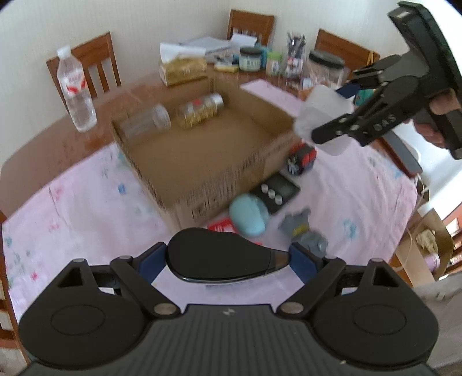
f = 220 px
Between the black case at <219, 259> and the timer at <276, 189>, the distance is 20.9 cm.
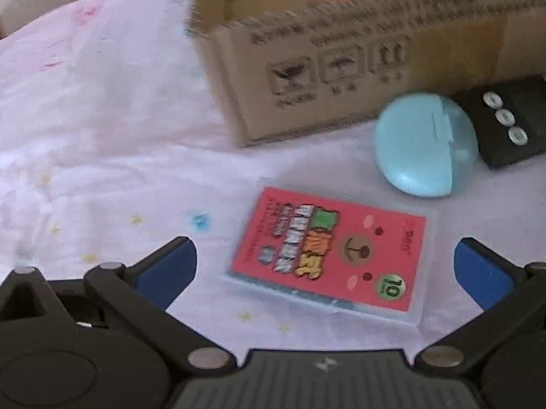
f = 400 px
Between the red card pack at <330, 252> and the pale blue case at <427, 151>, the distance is 6.3 cm.
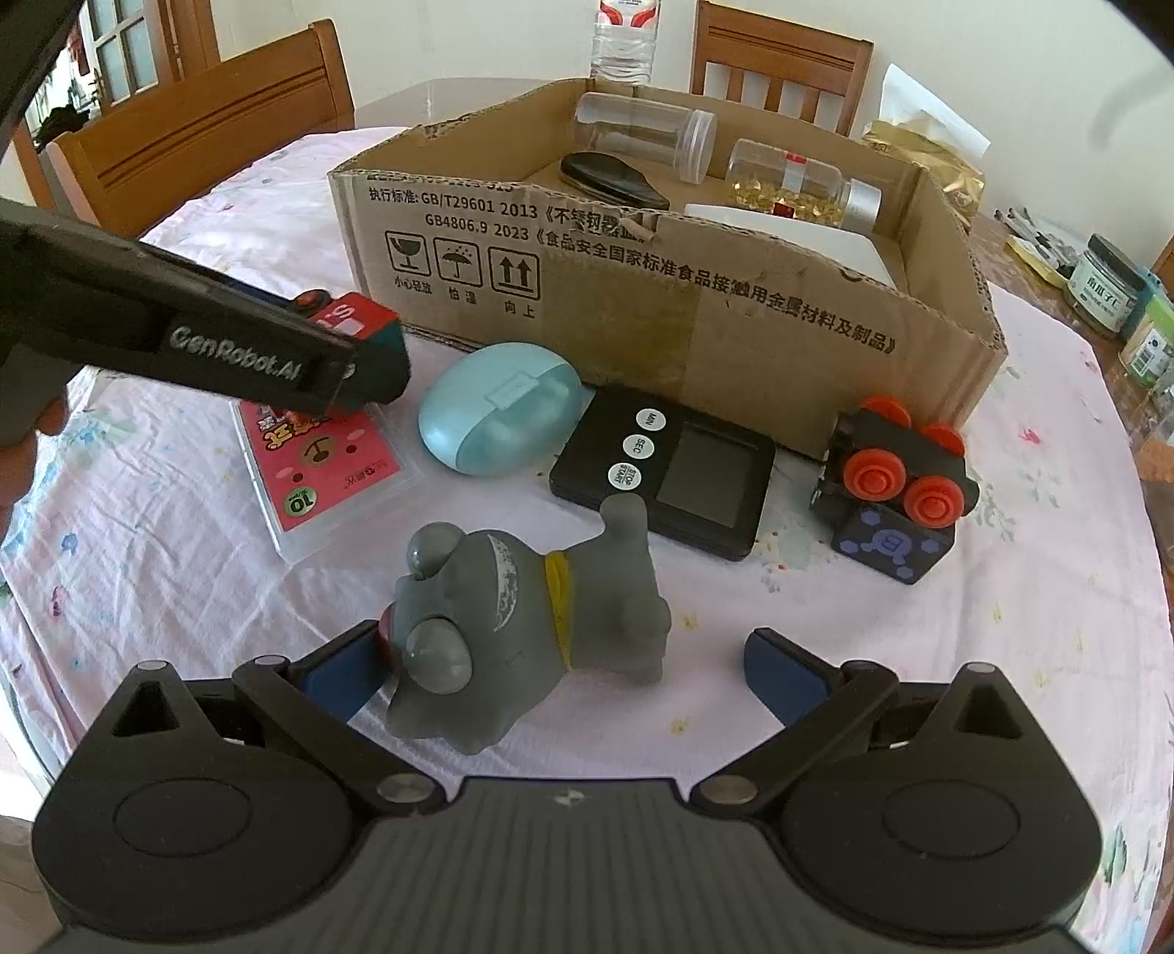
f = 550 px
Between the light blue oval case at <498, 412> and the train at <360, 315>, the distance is 6.2 cm.
